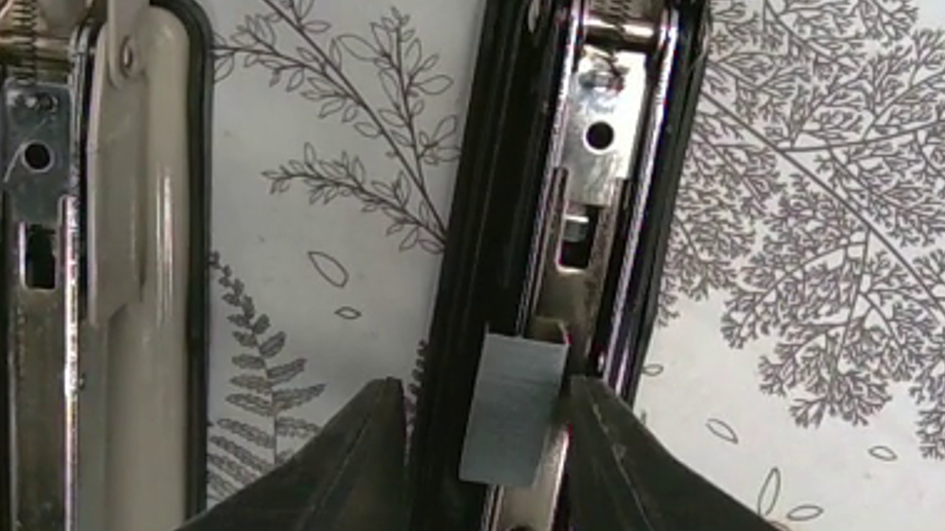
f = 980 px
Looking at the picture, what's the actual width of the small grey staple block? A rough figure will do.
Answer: 12 mm
